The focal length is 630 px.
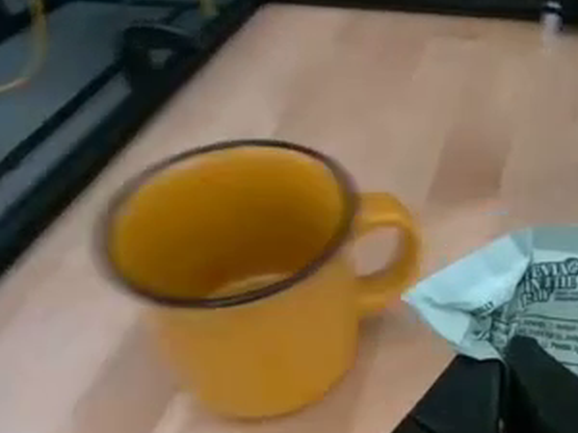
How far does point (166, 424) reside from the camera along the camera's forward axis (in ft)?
1.042

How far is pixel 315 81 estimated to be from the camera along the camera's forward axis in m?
0.571

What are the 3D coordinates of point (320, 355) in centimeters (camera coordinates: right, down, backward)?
(1.5, 6.5, -29.0)

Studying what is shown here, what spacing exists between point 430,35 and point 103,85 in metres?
2.043

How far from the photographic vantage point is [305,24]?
66.8 centimetres

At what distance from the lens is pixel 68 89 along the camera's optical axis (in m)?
2.495

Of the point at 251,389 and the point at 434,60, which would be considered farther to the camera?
the point at 434,60

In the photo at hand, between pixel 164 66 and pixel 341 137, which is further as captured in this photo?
pixel 164 66

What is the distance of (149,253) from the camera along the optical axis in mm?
306

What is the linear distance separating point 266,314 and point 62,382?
0.152m

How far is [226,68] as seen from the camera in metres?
0.609

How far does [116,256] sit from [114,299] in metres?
0.121

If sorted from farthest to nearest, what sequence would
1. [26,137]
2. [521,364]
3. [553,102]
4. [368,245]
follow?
[26,137] > [553,102] > [368,245] > [521,364]

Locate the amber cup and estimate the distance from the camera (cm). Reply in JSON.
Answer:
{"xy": [243, 274], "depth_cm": 35.5}

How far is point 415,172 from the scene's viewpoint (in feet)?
1.470

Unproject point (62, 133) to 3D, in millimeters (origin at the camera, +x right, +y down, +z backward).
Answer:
(-722, -266, -2268)

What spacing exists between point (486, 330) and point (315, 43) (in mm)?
562

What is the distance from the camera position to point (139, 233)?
0.303 m
